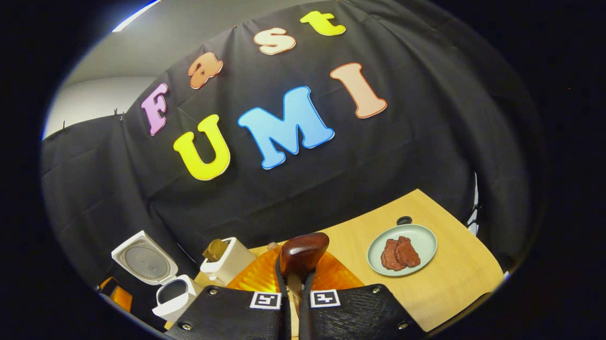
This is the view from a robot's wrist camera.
Q1. Check whether the distance from the camera to the point at (342, 106) exceeds 1000 mm.
[1] No [2] Yes
A1. [1]

Q2. From this vantage point, how far off is the point at (389, 102)?
[1] 594 mm [2] 2332 mm [3] 300 mm [4] 1177 mm
A2. [1]

Q3. How much distance separates the camera from the point at (196, 162)?
[1] 331 mm [2] 156 mm [3] 703 mm
A3. [3]

Q4. Checking: how far is the point at (326, 127) from my camera right now?
[1] 358 mm [2] 644 mm [3] 199 mm [4] 111 mm
A4. [2]

Q5. How far apart, point to point, are the point at (196, 162) and the point at (266, 142)?
[1] 370 mm [2] 684 mm
A5. [1]

Q6. the depth at the point at (381, 237)?
[1] 874 mm [2] 411 mm [3] 3947 mm [4] 1857 mm
A6. [2]

